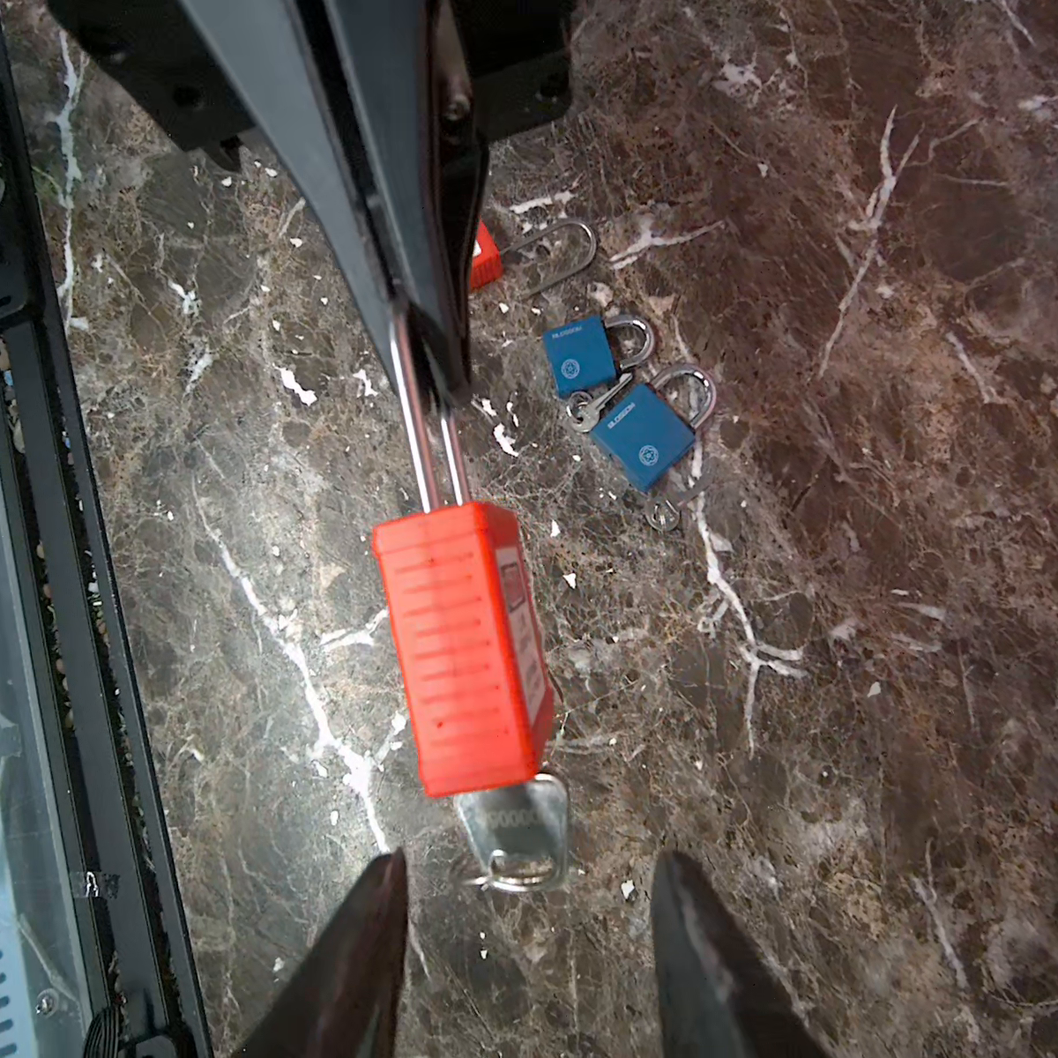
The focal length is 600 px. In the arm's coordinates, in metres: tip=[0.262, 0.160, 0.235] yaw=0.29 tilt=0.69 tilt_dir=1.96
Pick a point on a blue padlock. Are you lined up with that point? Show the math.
Blue padlock: at (580, 354)
Where the gripper would land, going straight down: (552, 746)
Error right in the image ≈ 0.019 m
Error up in the image ≈ 0.201 m
Image right, in the arm's axes = (cos(yaw), sin(yaw)) = (cos(0.29), sin(0.29)) = (0.958, 0.286)
Image up, in the arm's axes = (-sin(yaw), cos(yaw)) = (-0.286, 0.958)
Move = error right · image right + error up · image up = 0.019 · (0.958, 0.286) + 0.201 · (-0.286, 0.958) = (-0.039, 0.198) m
New position = tip + move = (0.262, 0.160) + (-0.039, 0.198) = (0.223, 0.358) m
Distance to move = √((-0.039)² + 0.198²) = 0.202 m
Lined up (within 0.02 m)? 0.202 ≥ 0.02, so no
